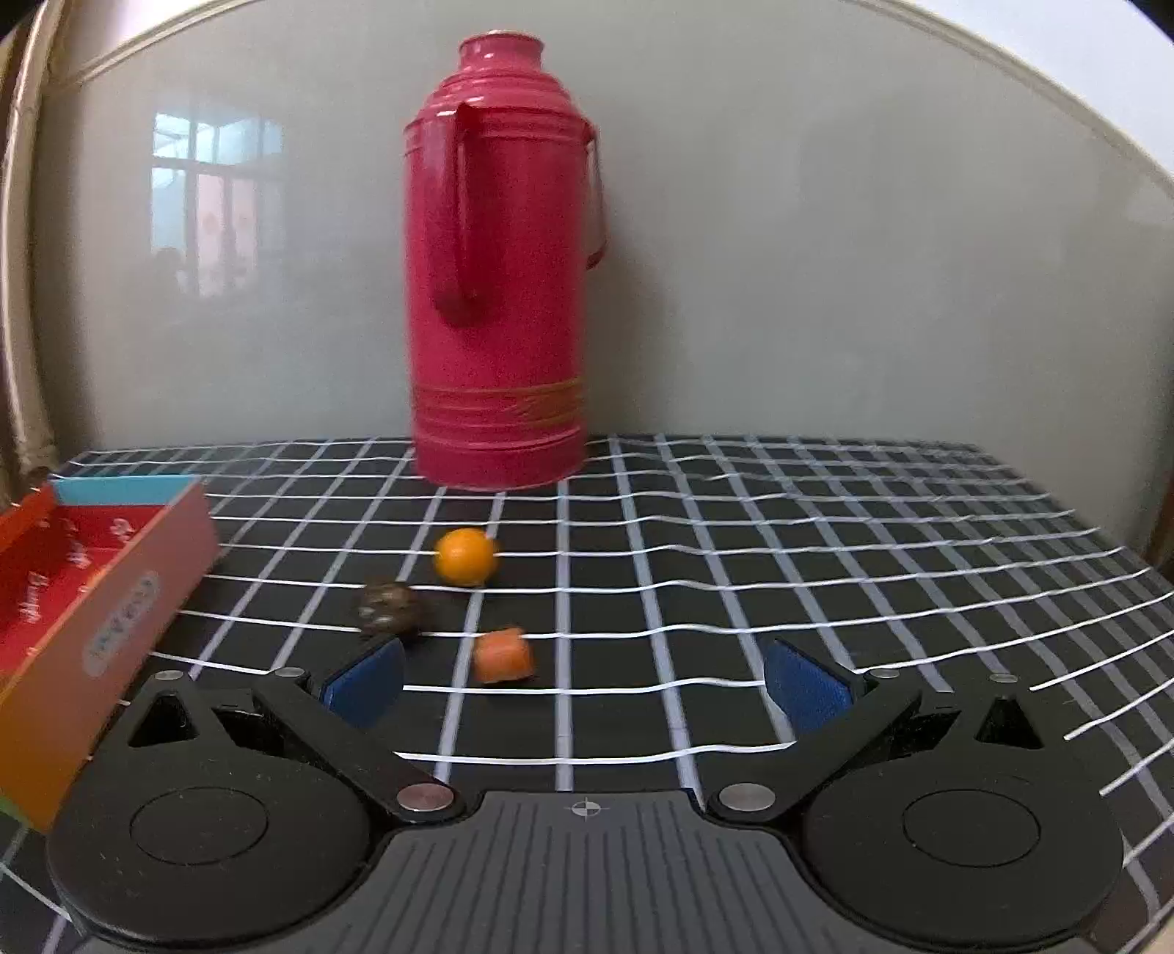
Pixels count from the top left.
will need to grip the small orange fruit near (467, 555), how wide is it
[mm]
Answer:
34 mm
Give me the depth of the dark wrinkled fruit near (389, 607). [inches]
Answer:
9.8 in
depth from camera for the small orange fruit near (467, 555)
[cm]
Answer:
28.8 cm
